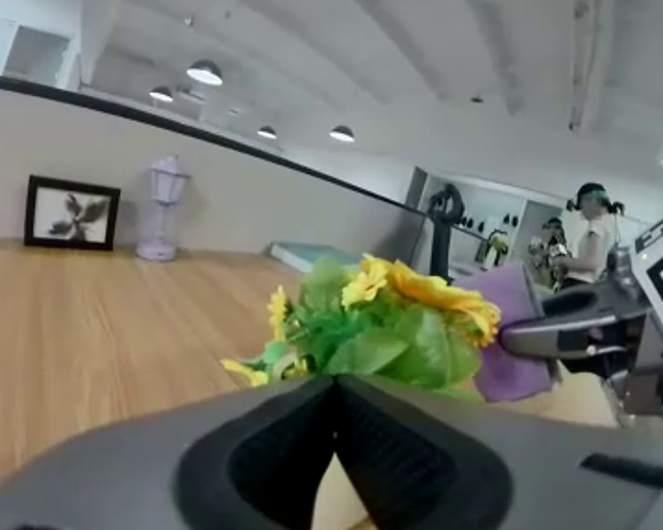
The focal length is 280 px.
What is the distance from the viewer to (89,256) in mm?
371

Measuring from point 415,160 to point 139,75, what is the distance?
5.774m

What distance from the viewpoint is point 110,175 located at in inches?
15.51

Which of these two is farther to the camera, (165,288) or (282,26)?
(282,26)

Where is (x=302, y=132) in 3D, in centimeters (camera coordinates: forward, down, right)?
(602.9, -308.5, -67.3)

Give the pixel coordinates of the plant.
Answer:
(369, 334)

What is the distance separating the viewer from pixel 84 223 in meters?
0.371

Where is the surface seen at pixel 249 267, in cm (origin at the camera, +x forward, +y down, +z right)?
(57.8, 0.7, -17.4)

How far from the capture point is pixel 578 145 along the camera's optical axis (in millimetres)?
3358

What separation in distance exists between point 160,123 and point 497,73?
4391mm

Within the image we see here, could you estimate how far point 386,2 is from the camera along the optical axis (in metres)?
2.490

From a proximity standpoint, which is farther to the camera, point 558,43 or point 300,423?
point 558,43

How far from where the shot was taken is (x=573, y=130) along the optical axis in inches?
132.34

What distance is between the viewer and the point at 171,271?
0.432 metres

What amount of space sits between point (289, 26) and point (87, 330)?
470.6cm

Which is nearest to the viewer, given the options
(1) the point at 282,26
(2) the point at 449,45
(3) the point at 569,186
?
(2) the point at 449,45

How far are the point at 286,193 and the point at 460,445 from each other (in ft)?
2.293

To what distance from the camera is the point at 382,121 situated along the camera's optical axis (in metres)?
5.332
